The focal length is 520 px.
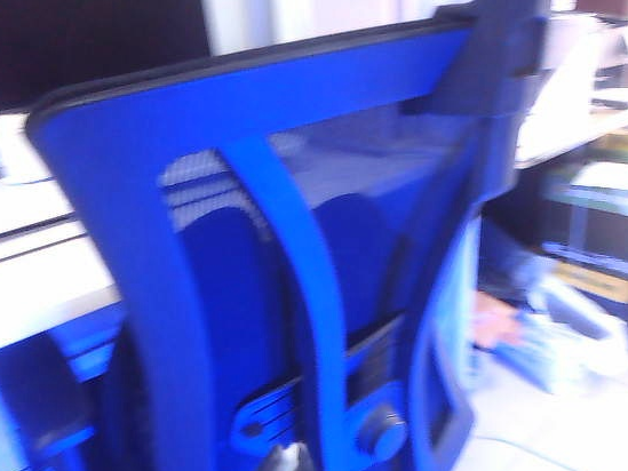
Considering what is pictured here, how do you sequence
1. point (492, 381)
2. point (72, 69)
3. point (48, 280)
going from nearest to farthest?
point (48, 280)
point (72, 69)
point (492, 381)

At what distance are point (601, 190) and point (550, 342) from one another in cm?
43.3

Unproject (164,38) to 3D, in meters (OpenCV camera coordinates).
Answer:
(-0.316, -0.418, 1.136)

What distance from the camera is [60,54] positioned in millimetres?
1015

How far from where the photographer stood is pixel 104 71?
1.08 m

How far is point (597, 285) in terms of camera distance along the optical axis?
1.42 metres

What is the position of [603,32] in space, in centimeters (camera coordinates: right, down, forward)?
(68.7, -48.2, 121.6)

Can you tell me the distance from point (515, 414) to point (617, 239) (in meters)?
0.54

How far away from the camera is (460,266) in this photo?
1.12 meters

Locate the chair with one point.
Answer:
[252,234]

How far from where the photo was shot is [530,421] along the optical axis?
51.58 inches

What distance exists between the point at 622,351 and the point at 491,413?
0.38m

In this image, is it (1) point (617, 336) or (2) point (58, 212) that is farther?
(1) point (617, 336)

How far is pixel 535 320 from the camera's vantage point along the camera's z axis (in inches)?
59.72

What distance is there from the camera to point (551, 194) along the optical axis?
145.4 cm

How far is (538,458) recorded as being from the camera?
1.20 m

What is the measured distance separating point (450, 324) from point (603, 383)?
574 mm
